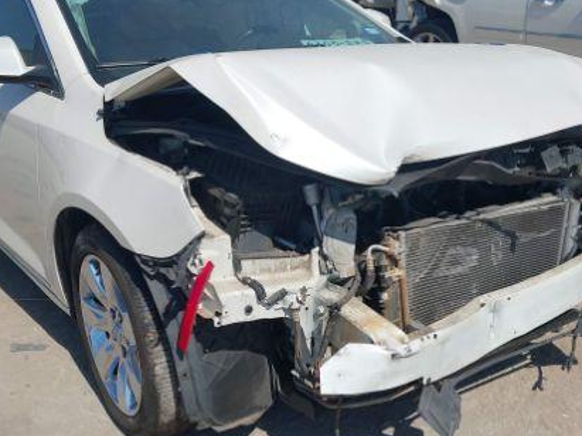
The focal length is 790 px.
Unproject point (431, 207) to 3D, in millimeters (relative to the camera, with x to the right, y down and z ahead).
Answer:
(507, -39, 2857)

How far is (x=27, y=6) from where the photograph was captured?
135 inches

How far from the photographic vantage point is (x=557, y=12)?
303 inches

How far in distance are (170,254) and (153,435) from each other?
0.77m

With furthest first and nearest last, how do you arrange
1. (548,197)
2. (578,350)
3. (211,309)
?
1. (578,350)
2. (548,197)
3. (211,309)

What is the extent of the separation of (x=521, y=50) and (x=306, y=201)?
1.26m

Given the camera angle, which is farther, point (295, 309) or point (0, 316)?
point (0, 316)

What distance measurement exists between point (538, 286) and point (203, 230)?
3.89 feet

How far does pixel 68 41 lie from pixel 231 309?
148 centimetres

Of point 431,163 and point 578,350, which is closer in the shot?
point 431,163

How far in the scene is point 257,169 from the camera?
2701 mm

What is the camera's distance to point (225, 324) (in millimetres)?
2380

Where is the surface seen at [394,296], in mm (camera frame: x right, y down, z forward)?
(333, 253, 2561)

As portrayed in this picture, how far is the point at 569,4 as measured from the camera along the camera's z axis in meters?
7.58

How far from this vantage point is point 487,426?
3.09 metres

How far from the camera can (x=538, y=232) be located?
2924 mm

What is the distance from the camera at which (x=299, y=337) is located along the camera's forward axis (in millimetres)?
2401

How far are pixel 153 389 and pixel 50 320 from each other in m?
1.52

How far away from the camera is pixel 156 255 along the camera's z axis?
2504 millimetres

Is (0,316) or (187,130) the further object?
(0,316)

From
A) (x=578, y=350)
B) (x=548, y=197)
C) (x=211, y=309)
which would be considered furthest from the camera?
(x=578, y=350)

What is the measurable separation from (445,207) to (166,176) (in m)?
1.03

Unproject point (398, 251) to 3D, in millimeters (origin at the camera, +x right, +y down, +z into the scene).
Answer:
(342, 105, 2519)
